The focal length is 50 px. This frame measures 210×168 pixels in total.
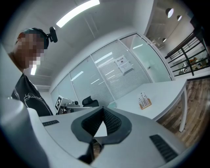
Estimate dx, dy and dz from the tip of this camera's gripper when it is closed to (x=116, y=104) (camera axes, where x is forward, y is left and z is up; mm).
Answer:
(804, -250, -372)

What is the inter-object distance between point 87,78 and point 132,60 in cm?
146.5

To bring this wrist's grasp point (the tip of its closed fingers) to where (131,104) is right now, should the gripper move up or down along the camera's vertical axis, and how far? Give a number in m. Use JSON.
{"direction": "down", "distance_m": 0.234}

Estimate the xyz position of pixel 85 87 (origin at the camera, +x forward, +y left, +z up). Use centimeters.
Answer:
(150.6, 58.5, -16.5)

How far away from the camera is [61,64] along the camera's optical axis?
193.8cm

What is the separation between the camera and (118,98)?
1200 millimetres

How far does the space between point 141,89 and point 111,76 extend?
0.80 meters

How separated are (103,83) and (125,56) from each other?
3.341 feet

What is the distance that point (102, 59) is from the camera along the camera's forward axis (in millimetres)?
1450

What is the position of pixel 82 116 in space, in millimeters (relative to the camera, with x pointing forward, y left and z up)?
(64, 34, -53)

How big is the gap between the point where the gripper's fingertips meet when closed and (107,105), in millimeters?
1336

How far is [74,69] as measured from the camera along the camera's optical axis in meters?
1.70

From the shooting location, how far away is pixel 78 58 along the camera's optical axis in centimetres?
170.2

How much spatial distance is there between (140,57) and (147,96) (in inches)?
61.35

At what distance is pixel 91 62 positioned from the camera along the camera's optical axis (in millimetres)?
1532

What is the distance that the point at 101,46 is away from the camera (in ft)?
4.82

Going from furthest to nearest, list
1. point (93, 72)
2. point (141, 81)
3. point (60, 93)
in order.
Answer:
point (60, 93), point (93, 72), point (141, 81)

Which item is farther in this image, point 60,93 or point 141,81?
point 60,93

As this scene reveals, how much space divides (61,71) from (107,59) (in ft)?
7.34

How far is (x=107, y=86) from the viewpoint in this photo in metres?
1.34

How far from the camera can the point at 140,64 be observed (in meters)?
1.16

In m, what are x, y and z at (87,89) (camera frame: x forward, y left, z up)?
(1.485, 0.513, -0.213)

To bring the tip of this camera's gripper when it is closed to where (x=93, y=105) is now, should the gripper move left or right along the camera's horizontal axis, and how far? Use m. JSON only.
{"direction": "left", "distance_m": 0.245}

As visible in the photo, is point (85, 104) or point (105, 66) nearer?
point (85, 104)

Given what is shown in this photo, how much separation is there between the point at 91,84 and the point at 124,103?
1071mm

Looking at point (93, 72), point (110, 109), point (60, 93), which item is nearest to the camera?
point (110, 109)

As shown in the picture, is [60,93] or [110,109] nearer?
[110,109]
